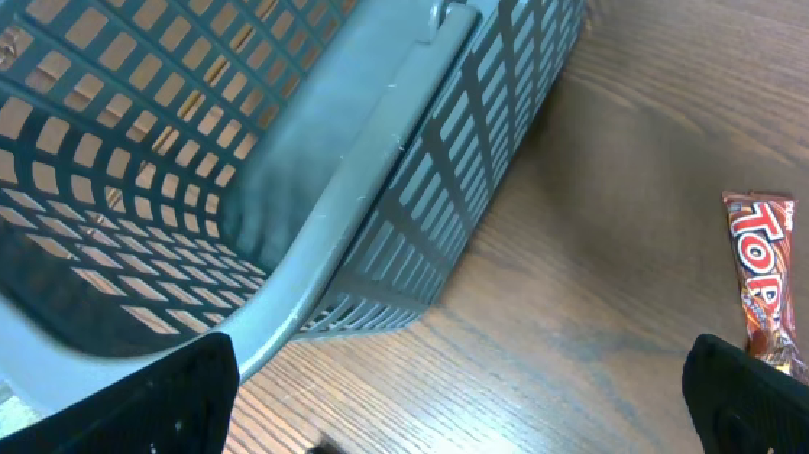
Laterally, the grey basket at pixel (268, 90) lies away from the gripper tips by 0.18 m left.
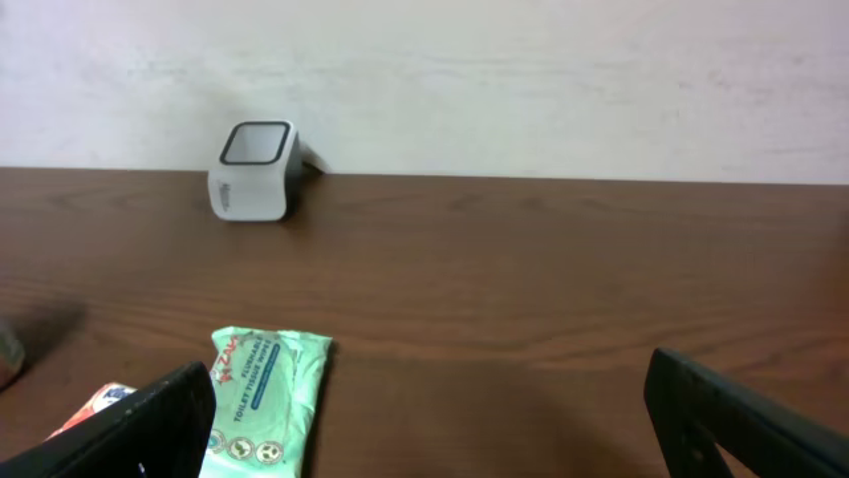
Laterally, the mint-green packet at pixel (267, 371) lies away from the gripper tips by 0.10 m left.
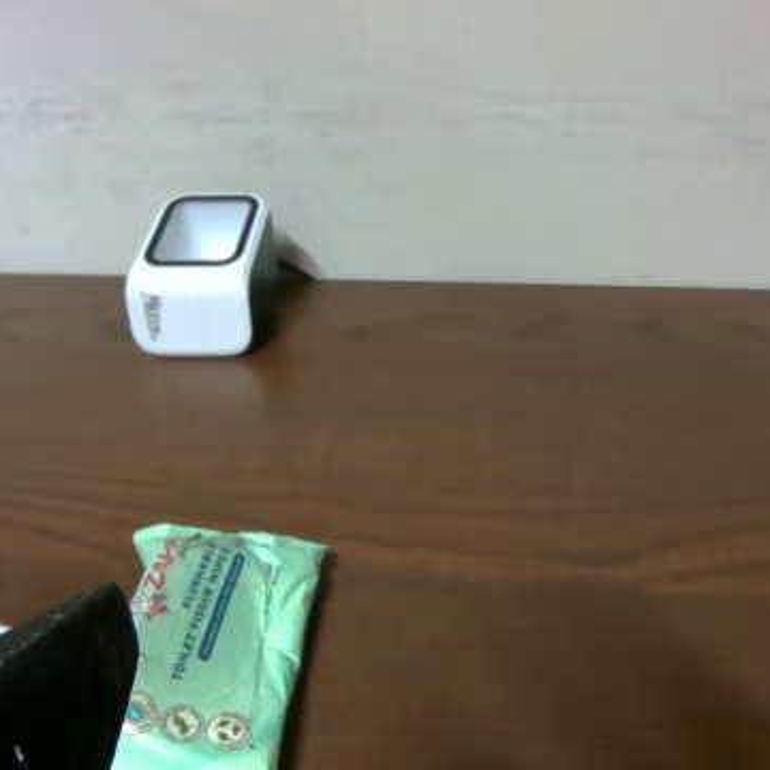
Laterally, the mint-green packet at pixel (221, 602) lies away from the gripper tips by 0.10 m left.
